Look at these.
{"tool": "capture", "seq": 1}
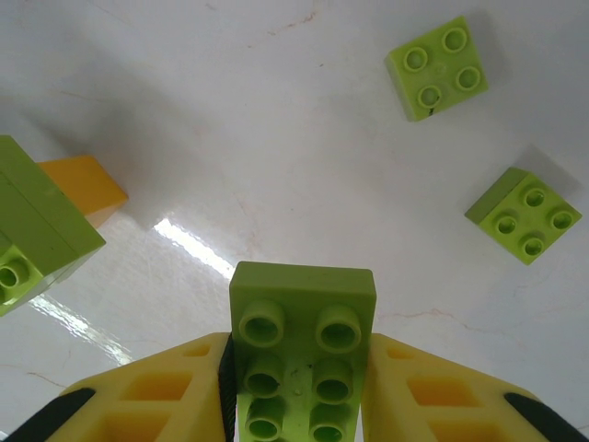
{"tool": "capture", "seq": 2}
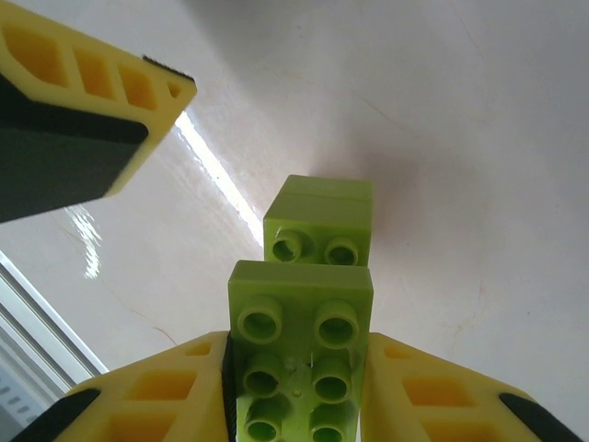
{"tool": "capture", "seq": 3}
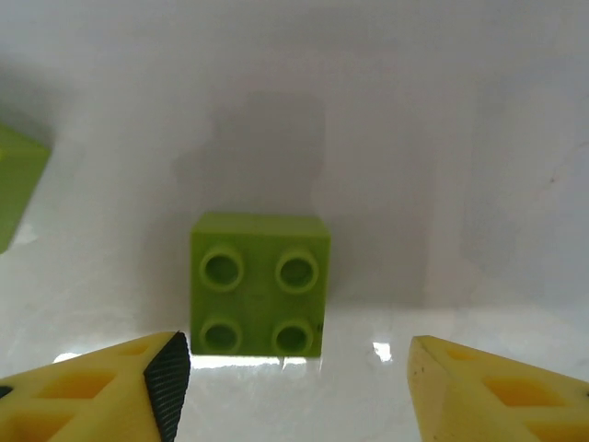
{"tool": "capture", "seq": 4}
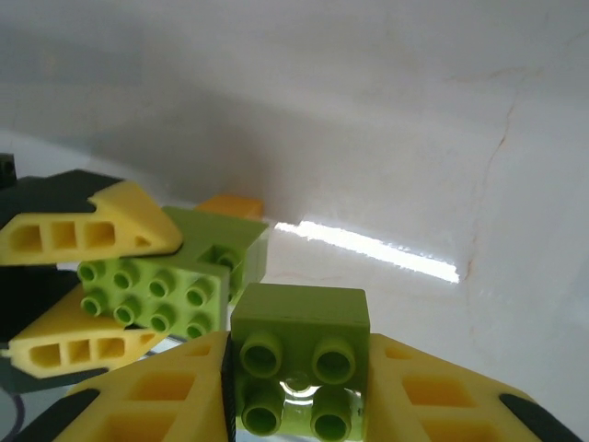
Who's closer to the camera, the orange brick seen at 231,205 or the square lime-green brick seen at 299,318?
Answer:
That's the square lime-green brick.
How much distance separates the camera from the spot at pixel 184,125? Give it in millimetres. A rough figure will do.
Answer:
Roughly 232 millimetres.
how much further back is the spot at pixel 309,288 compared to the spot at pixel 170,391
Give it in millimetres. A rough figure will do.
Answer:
by 23 millimetres
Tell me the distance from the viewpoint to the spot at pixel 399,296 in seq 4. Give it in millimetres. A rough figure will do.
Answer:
Maybe 236 millimetres.
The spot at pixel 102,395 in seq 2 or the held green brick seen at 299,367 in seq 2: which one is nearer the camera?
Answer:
The spot at pixel 102,395 in seq 2, it seems.
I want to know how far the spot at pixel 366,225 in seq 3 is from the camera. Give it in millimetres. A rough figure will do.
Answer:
Somewhere near 101 millimetres.
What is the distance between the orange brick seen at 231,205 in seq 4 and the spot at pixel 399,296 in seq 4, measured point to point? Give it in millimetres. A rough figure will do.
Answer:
They're about 124 millimetres apart.
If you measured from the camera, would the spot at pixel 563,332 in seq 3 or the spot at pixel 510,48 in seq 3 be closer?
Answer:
The spot at pixel 510,48 in seq 3 is closer.
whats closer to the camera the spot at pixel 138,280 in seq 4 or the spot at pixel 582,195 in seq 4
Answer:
The spot at pixel 138,280 in seq 4 is the nearer one.
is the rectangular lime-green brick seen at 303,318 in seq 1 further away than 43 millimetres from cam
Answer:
yes
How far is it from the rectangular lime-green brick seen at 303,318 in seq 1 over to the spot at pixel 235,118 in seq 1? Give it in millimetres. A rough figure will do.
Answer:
roughly 129 millimetres
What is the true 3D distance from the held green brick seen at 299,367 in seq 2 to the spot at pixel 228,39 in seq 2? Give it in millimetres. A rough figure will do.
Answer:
Roughly 144 millimetres in a straight line.
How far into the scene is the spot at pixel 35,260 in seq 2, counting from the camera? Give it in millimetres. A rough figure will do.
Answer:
Approximately 240 millimetres.
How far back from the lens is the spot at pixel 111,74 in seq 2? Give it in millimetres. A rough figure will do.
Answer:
I'd estimate 82 millimetres.
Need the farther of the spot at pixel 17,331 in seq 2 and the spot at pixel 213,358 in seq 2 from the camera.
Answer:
The spot at pixel 17,331 in seq 2 lies farther out.
